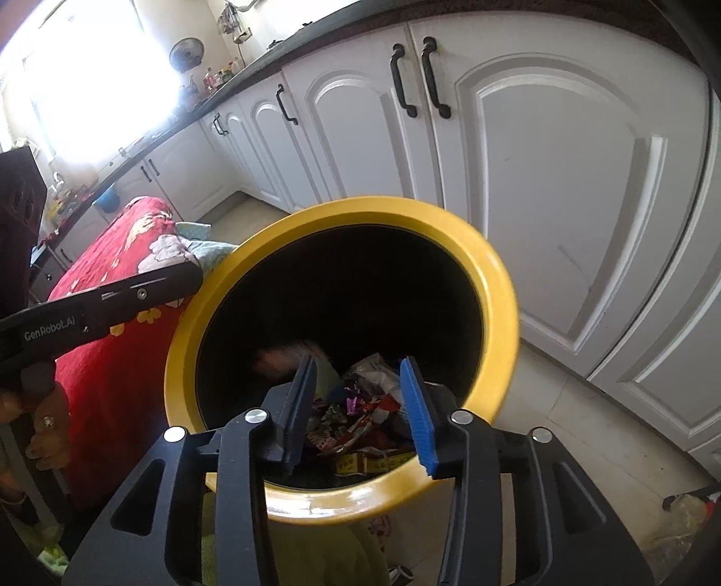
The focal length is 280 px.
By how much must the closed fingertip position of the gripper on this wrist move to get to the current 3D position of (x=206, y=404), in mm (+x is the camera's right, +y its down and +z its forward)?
(-123, 51, 57)

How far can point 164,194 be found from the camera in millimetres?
1309

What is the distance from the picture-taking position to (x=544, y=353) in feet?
1.766

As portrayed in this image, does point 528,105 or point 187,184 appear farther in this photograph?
point 187,184

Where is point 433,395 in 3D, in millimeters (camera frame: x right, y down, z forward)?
(27, 36, 94)

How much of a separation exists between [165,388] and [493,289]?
246mm

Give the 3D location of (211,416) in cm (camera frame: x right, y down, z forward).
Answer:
(-11.6, 9.5, 18.1)

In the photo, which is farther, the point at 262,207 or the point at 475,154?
the point at 262,207

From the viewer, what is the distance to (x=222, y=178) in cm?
152.8

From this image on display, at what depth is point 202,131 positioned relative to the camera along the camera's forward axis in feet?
4.199

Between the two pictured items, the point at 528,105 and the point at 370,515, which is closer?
the point at 370,515

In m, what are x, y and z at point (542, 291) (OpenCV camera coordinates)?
(0.316, -0.008, 0.399)

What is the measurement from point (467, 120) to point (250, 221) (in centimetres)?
135.0

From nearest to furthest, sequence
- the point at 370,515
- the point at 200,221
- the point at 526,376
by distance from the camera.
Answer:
the point at 370,515, the point at 526,376, the point at 200,221

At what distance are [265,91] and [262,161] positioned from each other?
16.20 inches

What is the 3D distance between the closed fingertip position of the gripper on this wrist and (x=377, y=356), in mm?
256

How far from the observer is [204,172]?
1425mm

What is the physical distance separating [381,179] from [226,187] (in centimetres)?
146.5

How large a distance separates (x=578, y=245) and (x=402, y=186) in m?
0.345

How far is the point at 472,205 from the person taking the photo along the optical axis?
1.346 feet

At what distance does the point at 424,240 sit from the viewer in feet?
0.746

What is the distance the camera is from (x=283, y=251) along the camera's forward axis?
27.8 centimetres

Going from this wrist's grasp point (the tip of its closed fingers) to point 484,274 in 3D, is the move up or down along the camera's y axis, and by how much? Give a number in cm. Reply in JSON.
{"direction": "up", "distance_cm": 5.1}

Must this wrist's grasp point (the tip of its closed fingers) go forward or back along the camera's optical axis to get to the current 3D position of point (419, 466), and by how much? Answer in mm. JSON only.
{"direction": "back", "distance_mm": 25}

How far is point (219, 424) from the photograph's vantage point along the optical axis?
183mm

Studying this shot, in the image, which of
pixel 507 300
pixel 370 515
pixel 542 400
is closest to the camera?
pixel 370 515

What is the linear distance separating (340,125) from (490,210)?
35.4 cm
